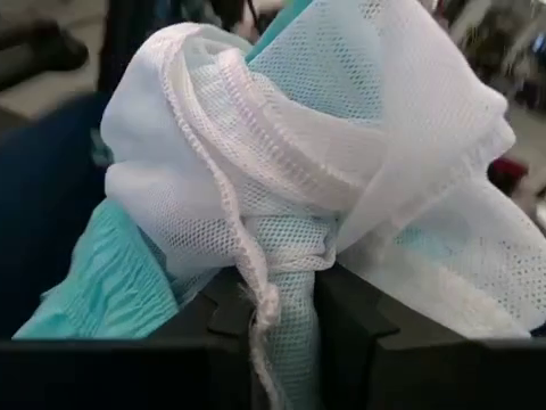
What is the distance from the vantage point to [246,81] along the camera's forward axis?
3.53 inches

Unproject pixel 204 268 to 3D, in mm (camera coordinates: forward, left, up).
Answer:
(93, 18, -16)

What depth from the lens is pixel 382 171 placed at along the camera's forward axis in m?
0.09

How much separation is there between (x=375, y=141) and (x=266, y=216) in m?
0.03

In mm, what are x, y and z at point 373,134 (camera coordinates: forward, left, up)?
(93, -24, 17)

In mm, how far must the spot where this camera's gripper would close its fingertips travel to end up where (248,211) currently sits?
27

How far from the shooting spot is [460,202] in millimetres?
102

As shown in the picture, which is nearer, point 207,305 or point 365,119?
point 207,305

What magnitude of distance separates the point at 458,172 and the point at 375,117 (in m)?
0.02

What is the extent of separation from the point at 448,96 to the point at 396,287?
5.0 cm

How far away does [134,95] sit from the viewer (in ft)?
0.31

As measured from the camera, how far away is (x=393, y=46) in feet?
0.30

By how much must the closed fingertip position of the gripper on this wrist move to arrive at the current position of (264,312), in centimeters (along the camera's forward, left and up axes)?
(-3.2, 0.2, -0.4)

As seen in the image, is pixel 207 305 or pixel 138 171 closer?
pixel 207 305

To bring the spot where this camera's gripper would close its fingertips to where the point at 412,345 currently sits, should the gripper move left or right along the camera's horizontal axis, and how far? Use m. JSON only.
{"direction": "right", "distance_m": 0.021}

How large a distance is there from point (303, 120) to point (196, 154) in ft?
0.09

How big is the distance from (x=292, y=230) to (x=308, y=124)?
2.6 centimetres

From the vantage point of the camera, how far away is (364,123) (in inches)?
3.78

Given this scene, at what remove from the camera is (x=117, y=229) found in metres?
0.11

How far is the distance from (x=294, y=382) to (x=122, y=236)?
0.201ft

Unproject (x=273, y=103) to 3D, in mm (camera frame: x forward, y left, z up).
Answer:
(90, 0, 25)

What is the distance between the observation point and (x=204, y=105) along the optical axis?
92 mm

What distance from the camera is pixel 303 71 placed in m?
0.10
